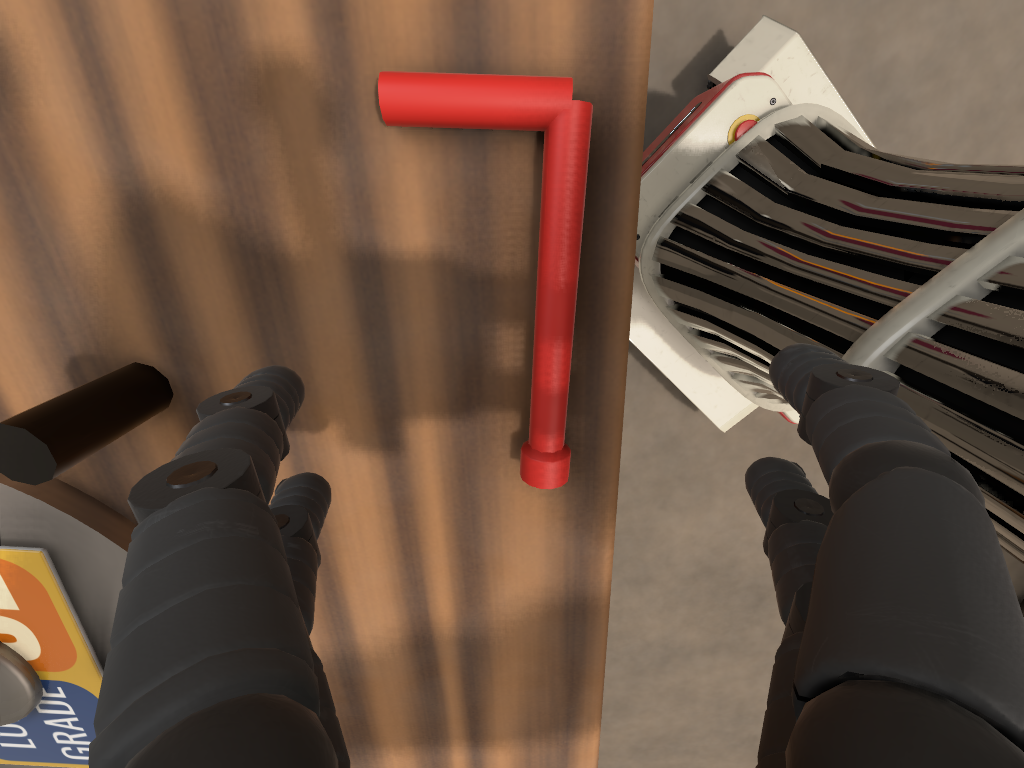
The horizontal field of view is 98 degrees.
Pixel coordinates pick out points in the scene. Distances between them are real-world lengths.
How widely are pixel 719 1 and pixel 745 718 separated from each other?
198.7cm

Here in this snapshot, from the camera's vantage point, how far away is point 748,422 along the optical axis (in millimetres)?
1060

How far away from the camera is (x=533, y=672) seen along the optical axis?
247mm

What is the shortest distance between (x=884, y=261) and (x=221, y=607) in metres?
0.522

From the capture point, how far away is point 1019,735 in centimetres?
3.6

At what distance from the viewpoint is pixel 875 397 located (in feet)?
0.289

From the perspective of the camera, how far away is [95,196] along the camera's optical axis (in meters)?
0.151

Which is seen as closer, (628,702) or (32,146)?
(32,146)

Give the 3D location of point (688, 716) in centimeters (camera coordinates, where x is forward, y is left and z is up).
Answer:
(151.6, -60.0, -113.1)

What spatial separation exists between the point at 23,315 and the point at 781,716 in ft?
0.857

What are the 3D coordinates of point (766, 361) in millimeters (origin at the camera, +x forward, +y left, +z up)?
(544, -310, 27)

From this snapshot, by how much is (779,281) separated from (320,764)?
59.4 cm

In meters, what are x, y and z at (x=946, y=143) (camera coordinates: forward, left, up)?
(0.820, -0.800, 0.443)

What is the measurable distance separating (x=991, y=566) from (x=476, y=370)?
0.144m

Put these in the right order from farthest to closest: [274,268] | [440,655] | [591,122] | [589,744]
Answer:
[589,744] → [440,655] → [274,268] → [591,122]

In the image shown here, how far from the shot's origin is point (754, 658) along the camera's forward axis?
1393 millimetres

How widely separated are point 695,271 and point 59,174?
609 millimetres

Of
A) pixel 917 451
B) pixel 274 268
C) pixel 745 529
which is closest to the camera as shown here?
pixel 917 451

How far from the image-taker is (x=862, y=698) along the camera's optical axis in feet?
0.128

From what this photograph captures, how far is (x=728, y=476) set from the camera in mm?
1122

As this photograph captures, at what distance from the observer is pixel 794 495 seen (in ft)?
0.392

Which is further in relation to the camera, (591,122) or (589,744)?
(589,744)

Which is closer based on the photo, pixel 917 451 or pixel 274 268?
pixel 917 451
